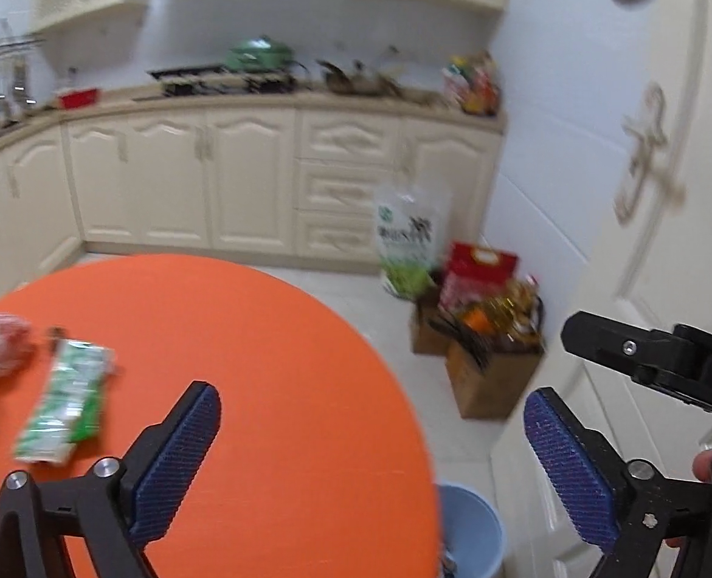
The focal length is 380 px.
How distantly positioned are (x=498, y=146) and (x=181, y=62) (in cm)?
169.7

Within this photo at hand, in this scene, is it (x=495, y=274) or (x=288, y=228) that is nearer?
(x=495, y=274)

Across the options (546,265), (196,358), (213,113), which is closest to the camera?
(196,358)

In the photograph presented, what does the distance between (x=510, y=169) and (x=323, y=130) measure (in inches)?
29.63

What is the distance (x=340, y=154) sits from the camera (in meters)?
1.51

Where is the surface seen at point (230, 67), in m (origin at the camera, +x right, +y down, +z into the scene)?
(-0.582, -1.010, 1.503)

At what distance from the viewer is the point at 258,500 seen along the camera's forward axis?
0.689ft

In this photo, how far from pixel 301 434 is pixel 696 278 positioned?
1.841 ft

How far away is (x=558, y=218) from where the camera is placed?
3.340 ft

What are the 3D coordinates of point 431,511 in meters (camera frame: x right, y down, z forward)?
(0.047, 0.141, 0.213)

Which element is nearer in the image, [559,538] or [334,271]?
[559,538]

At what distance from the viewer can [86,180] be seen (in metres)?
1.56

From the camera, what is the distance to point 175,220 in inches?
66.76

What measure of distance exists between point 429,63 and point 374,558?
79.90 inches

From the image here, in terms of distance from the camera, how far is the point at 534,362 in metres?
1.02

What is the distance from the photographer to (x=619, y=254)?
60.5cm

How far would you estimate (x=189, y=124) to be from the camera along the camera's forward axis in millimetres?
1441

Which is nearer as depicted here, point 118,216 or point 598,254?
point 598,254

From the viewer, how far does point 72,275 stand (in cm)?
38.0

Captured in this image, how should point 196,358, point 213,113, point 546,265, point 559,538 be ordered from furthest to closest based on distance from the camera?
point 213,113 > point 546,265 > point 559,538 > point 196,358

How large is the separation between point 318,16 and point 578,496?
2.09 m

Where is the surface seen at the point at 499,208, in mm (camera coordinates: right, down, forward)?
(575, -323, 1459)

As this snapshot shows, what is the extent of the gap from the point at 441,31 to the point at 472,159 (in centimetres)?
77.4
